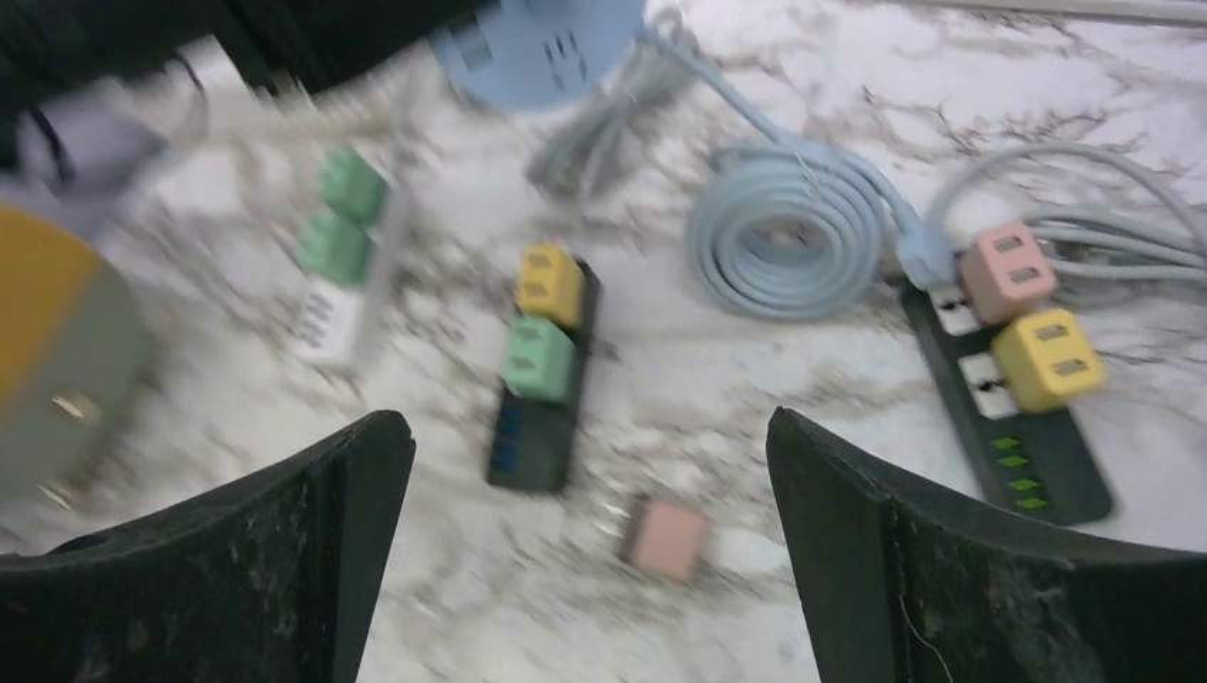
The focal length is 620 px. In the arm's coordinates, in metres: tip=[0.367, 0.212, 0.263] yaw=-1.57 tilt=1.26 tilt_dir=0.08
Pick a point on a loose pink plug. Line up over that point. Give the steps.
Loose pink plug: pixel (666, 538)
Going straight down, the gripper lands at: (700, 518)
Error right in the image ≈ -0.019 m
Error up in the image ≈ -0.011 m
Image right, in the arm's axes = (cos(yaw), sin(yaw)) = (cos(-1.57), sin(-1.57)) = (0.001, -1.000)
Image up, in the arm's axes = (-sin(yaw), cos(yaw)) = (1.000, 0.001)
Move = error right · image right + error up · image up = -0.019 · (0.001, -1.000) + (-0.011) · (1.000, 0.001) = (-0.011, 0.019) m
New position = tip + move = (0.367, 0.212) + (-0.011, 0.019) = (0.356, 0.231) m
Length of the move = √((-0.011)² + 0.019²) = 0.022 m
Lined up already (within 0.02 m)? 0.022 ≥ 0.02, so no
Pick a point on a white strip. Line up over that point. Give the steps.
White strip: pixel (330, 320)
Going straight down, the gripper lands at: (700, 518)
Error right in the image ≈ -0.265 m
Error up in the image ≈ 0.150 m
Image right, in the arm's axes = (cos(yaw), sin(yaw)) = (cos(-1.57), sin(-1.57)) = (0.001, -1.000)
Image up, in the arm's axes = (-sin(yaw), cos(yaw)) = (1.000, 0.001)
Move = error right · image right + error up · image up = -0.265 · (0.001, -1.000) + 0.150 · (1.000, 0.001) = (0.150, 0.265) m
New position = tip + move = (0.367, 0.212) + (0.150, 0.265) = (0.517, 0.477) m
Length of the move = √(0.150² + 0.265²) = 0.305 m
Lined up already (within 0.02 m)? 0.305 ≥ 0.02, so no
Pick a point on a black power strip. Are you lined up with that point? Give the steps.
Black power strip: pixel (541, 413)
Going straight down, the gripper lands at: (700, 518)
Error right in the image ≈ -0.094 m
Error up in the image ≈ 0.066 m
Image right, in the arm's axes = (cos(yaw), sin(yaw)) = (cos(-1.57), sin(-1.57)) = (0.001, -1.000)
Image up, in the arm's axes = (-sin(yaw), cos(yaw)) = (1.000, 0.001)
Move = error right · image right + error up · image up = -0.094 · (0.001, -1.000) + 0.066 · (1.000, 0.001) = (0.066, 0.094) m
New position = tip + move = (0.367, 0.212) + (0.066, 0.094) = (0.433, 0.306) m
Length of the move = √(0.066² + 0.094²) = 0.115 m
Lined up (within 0.02 m)? 0.115 ≥ 0.02, so no
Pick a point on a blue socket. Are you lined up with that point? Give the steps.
Blue socket: pixel (534, 29)
Going straight down, the gripper lands at: (700, 518)
Error right in the image ≈ -0.039 m
Error up in the image ≈ 0.191 m
Image right, in the arm's axes = (cos(yaw), sin(yaw)) = (cos(-1.57), sin(-1.57)) = (0.001, -1.000)
Image up, in the arm's axes = (-sin(yaw), cos(yaw)) = (1.000, 0.001)
Move = error right · image right + error up · image up = -0.039 · (0.001, -1.000) + 0.191 · (1.000, 0.001) = (0.191, 0.039) m
New position = tip + move = (0.367, 0.212) + (0.191, 0.039) = (0.558, 0.251) m
Length of the move = √(0.191² + 0.039²) = 0.195 m
Lined up (within 0.02 m)? 0.195 ≥ 0.02, so no
